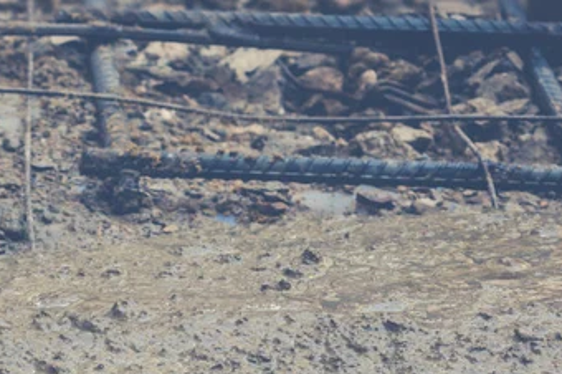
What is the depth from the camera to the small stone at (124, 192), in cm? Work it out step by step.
Edge pixels: (105, 197), (149, 197)
Actual span parallel to the image plane ≈ 17.2 cm
Apparent span = 149 − 105 = 44 px
Focal length ≈ 1200 px
Distance from the camera = focal length × actual span / apparent span = 1200 × 17.2 / 44 = 469.1 cm
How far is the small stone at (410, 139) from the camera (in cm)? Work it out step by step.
Edge pixels: (392, 127), (432, 144)
Actual span parallel to the image plane ≈ 18.7 cm
Apparent span = √((432 − 392)² + (144 − 127)²) = 43 px
Distance from the camera = focal length × actual span / apparent span = 1200 × 18.7 / 43 = 521.9 cm
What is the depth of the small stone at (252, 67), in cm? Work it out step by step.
Edge pixels: (236, 79), (280, 51)
Actual span parallel to the image plane ≈ 26.0 cm
Apparent span = √((280 − 236)² + (79 − 51)²) = 52 px
Distance from the camera = focal length × actual span / apparent span = 1200 × 26.0 / 52 = 600.0 cm
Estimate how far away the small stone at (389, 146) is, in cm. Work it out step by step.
Edge pixels: (352, 140), (419, 156)
Actual span parallel to the image plane ≈ 29.6 cm
Apparent span = √((419 − 352)² + (156 − 140)²) = 69 px
Distance from the camera = focal length × actual span / apparent span = 1200 × 29.6 / 69 = 514.8 cm
